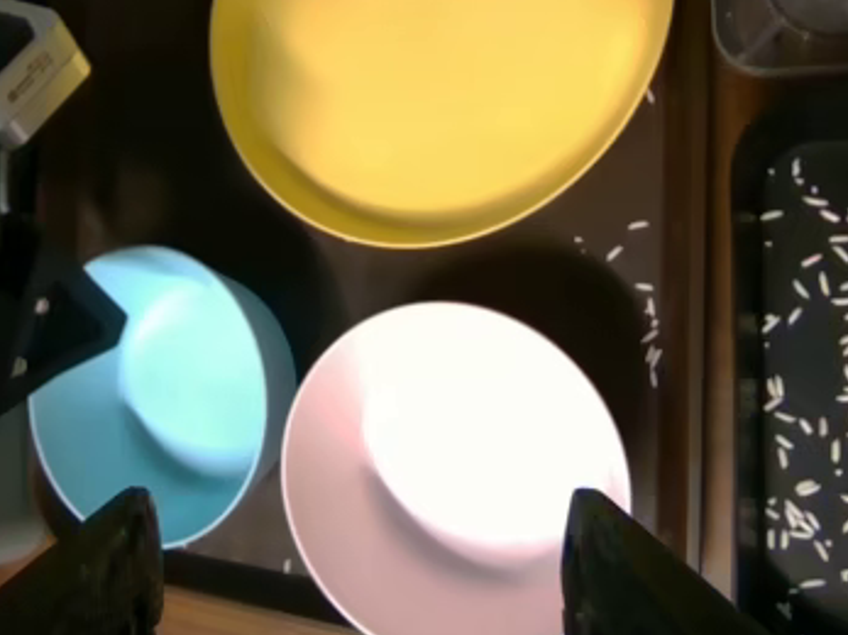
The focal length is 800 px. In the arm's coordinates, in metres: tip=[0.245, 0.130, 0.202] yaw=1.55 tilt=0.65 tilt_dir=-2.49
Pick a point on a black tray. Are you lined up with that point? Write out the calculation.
Black tray: pixel (824, 125)
Where the gripper would land if lowered vertically: (595, 408)
Gap right in the image ≈ 0.070 m
Gap up in the image ≈ 0.093 m
Image right, in the arm's axes = (cos(yaw), sin(yaw)) = (cos(1.55), sin(1.55)) = (0.021, 1.000)
Image up, in the arm's axes = (-sin(yaw), cos(yaw)) = (-1.000, 0.021)
Move = gap right · image right + gap up · image up = 0.070 · (0.021, 1.000) + 0.093 · (-1.000, 0.021) = (-0.092, 0.072) m
Goal = tip + move = (0.245, 0.130) + (-0.092, 0.072) = (0.153, 0.202) m
Distance to move = √((-0.092)² + 0.072²) = 0.117 m
Lined up (within 0.02 m)? 0.117 ≥ 0.02, so no
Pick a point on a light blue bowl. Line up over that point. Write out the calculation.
Light blue bowl: pixel (160, 418)
Where the gripper would land if lowered vertically: (595, 408)
Gap right in the image ≈ -0.200 m
Gap up in the image ≈ -0.017 m
Image right, in the arm's axes = (cos(yaw), sin(yaw)) = (cos(1.55), sin(1.55)) = (0.021, 1.000)
Image up, in the arm's axes = (-sin(yaw), cos(yaw)) = (-1.000, 0.021)
Move = gap right · image right + gap up · image up = -0.200 · (0.021, 1.000) + (-0.017) · (-1.000, 0.021) = (0.013, -0.200) m
Goal = tip + move = (0.245, 0.130) + (0.013, -0.200) = (0.258, -0.070) m
Distance to move = √(0.013² + (-0.200)²) = 0.200 m
Lined up before the move (within 0.02 m)? 0.200 ≥ 0.02, so no
